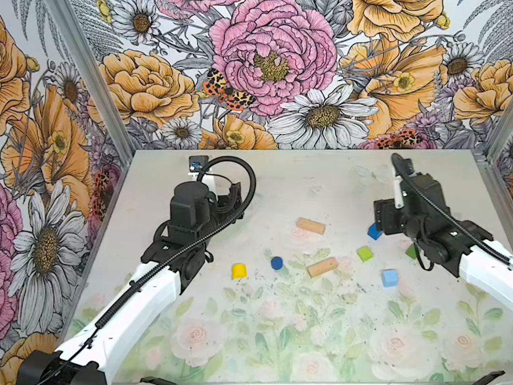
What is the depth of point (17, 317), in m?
0.768
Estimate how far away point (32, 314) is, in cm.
81.0
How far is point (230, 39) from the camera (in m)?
0.974
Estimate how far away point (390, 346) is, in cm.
85.4
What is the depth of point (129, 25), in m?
0.939
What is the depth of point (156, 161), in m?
1.213
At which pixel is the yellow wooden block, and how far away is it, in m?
(239, 270), 0.960 m
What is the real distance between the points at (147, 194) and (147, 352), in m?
0.449
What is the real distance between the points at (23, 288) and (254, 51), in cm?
75.3
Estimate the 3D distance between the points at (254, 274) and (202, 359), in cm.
22.8
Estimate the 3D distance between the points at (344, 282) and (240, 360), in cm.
30.2
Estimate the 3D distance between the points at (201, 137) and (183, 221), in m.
0.652
